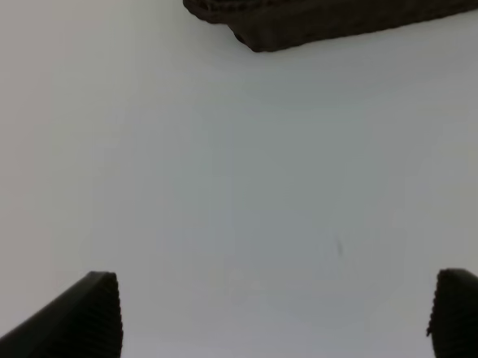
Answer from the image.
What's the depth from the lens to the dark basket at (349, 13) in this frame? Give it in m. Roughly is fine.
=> Approximately 0.40 m.
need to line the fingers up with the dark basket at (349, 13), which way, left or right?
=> Right.
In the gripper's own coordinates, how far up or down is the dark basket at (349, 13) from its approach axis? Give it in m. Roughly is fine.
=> 0.03 m up.
